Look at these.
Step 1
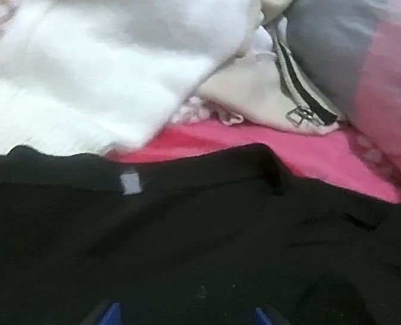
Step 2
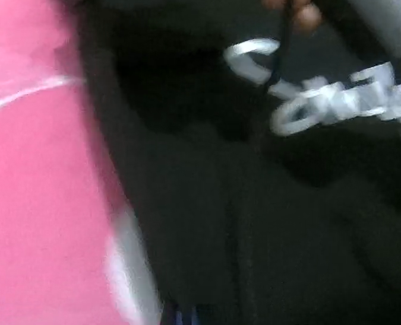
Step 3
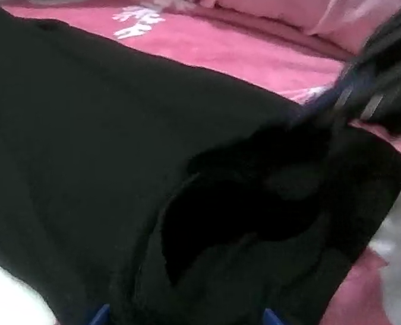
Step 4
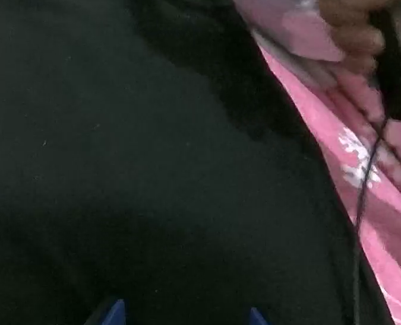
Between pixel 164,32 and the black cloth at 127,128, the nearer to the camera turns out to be the black cloth at 127,128.
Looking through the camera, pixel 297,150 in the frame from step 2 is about 275 mm away.
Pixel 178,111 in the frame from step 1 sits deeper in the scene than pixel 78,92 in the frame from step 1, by 37 mm.
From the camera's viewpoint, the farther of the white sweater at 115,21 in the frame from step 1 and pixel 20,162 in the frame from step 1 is the white sweater at 115,21 in the frame from step 1.
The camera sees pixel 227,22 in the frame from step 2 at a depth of 330 mm.
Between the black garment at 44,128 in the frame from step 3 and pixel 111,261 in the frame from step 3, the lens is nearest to pixel 111,261 in the frame from step 3.
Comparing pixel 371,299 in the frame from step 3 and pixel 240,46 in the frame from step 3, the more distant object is pixel 240,46 in the frame from step 3.
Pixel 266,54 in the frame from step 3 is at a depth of 379 mm.
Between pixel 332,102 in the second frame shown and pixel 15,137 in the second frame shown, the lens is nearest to pixel 15,137 in the second frame shown.
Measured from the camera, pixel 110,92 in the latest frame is 216 mm away.
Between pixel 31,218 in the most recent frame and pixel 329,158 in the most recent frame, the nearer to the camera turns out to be pixel 31,218 in the most recent frame.
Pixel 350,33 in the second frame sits 189 mm from the camera.
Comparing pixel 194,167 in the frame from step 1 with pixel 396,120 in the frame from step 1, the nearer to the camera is pixel 194,167 in the frame from step 1.
